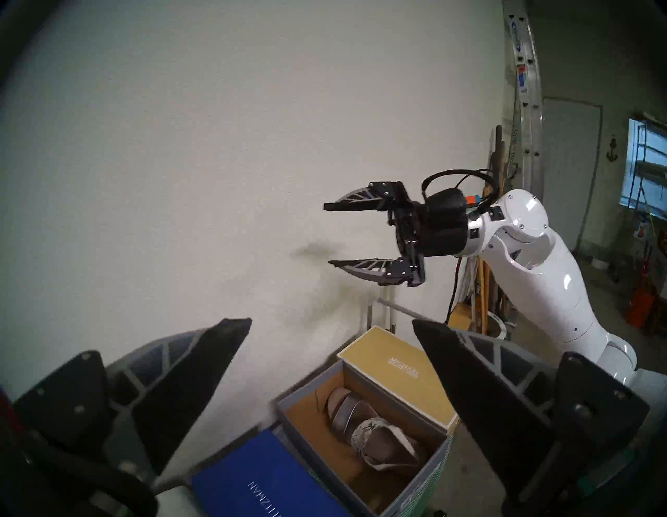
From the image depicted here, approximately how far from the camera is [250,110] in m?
0.335

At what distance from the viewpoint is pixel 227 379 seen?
1.412 feet

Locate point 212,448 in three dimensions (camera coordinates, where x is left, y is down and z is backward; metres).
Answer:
(0.236, 0.382, -0.442)

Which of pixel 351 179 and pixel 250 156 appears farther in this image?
pixel 351 179

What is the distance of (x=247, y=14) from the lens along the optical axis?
0.924ft

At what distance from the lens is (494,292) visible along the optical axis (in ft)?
5.630

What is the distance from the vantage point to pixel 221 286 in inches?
14.91

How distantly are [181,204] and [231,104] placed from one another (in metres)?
0.148

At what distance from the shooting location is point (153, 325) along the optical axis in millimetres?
314

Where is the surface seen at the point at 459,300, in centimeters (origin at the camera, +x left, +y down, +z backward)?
(-86.5, 29.3, -166.3)

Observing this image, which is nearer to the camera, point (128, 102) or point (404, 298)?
point (128, 102)

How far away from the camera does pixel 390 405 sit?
1.553 feet

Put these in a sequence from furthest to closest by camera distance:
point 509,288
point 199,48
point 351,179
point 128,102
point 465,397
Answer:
point 351,179 > point 509,288 > point 199,48 > point 128,102 > point 465,397

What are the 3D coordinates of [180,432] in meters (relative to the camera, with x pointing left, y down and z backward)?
(0.045, 0.052, -0.065)

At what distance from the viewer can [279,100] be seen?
1.190 feet

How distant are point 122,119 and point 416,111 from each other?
67.7cm

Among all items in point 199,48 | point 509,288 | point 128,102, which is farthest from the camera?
point 509,288

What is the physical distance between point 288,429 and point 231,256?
342 millimetres

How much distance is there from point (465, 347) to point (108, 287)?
14.09 inches

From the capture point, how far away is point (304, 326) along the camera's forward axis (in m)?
0.553

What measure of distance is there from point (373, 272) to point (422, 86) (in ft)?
2.080

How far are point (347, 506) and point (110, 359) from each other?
422mm
